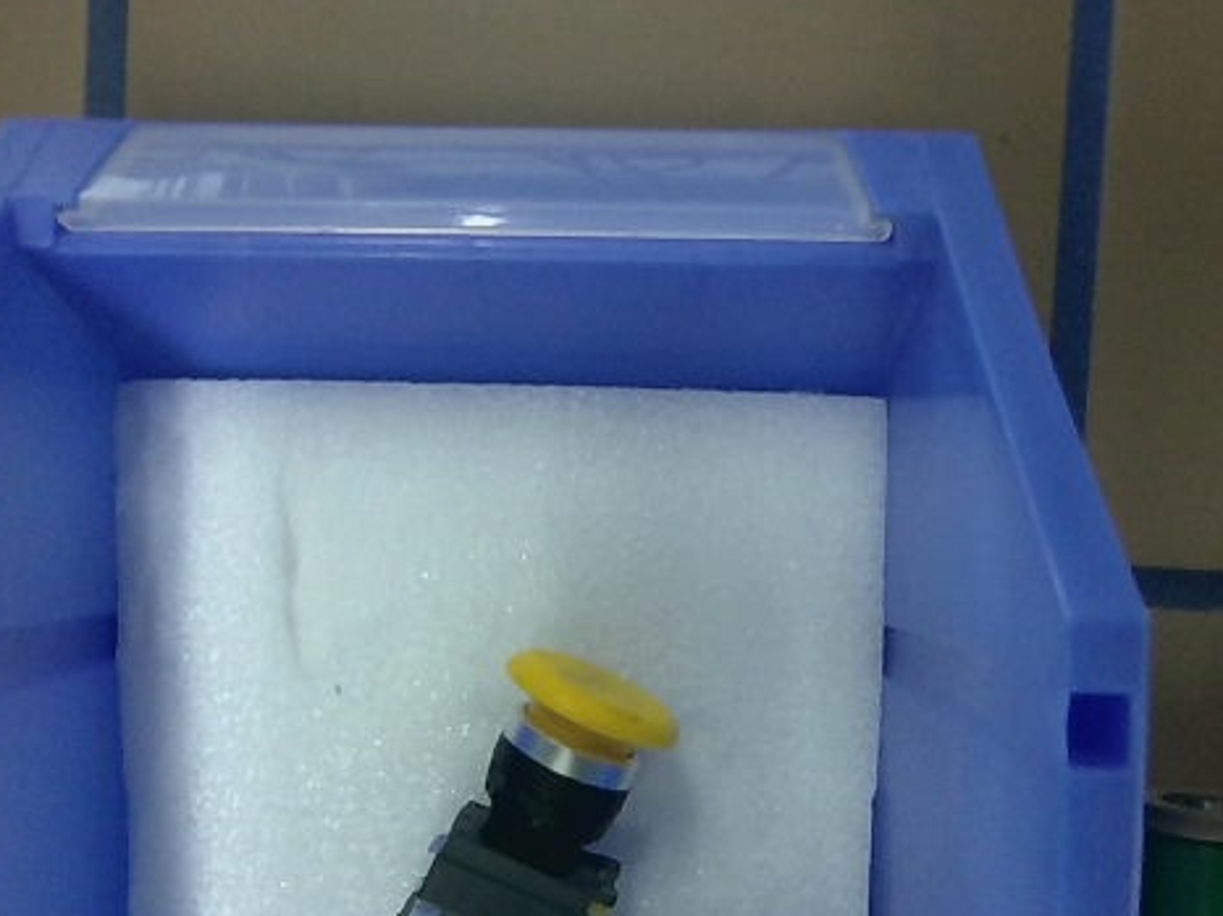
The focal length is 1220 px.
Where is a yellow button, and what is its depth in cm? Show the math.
Pixel: (581, 694)
Edge pixels: (511, 671), (672, 742)
Apparent span = sqrt((672 - 511)^2 + (742 - 671)^2) = 176 px
Actual span: about 3.5 cm
Depth = focal length * actual span / apparent span = 1220 * 3.5 / 176 = 24.3 cm
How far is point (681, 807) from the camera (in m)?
0.27
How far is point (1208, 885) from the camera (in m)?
0.23
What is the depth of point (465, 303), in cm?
24.4
